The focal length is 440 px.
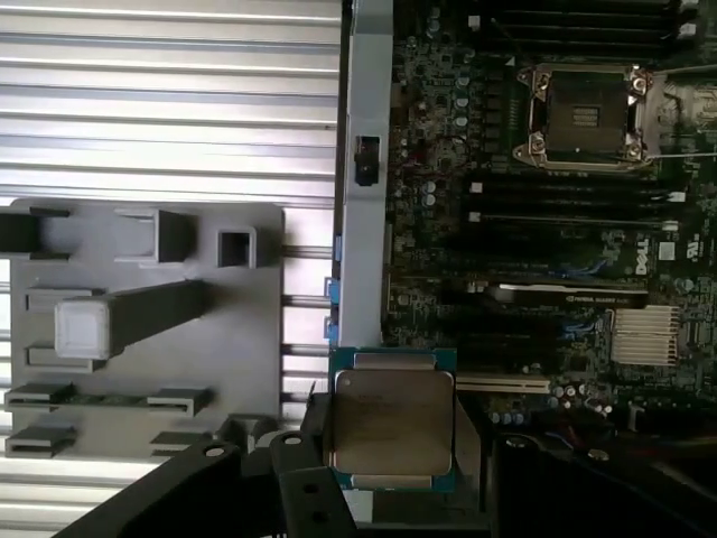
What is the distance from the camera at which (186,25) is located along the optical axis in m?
0.346

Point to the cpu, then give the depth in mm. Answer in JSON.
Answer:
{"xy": [389, 430], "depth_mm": 157}

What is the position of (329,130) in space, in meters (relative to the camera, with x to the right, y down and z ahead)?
(-0.023, -0.113, 0.348)

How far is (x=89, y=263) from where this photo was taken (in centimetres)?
35.0

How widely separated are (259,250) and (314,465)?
0.858 feet

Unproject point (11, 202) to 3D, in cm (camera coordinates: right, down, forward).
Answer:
(-27.9, -5.8, 35.1)

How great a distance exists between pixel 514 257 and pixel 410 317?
0.293ft

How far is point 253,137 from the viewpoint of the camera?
349 mm

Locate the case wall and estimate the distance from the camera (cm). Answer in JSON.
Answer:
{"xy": [361, 224], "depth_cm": 17.8}

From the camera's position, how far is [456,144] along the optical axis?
0.323 m

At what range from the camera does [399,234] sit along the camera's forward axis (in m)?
0.329

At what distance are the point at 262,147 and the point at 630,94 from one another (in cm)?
27.6

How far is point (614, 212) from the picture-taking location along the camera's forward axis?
1.062 ft

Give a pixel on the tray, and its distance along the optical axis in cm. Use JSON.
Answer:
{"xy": [259, 291], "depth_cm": 35.0}

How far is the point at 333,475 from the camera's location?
3.67 inches

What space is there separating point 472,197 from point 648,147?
5.18 inches

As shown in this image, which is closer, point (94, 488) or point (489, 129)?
point (489, 129)

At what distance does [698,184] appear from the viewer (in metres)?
0.325

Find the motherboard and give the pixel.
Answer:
(504, 281)

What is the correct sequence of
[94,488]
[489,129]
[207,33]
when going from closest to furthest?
[489,129] < [207,33] < [94,488]
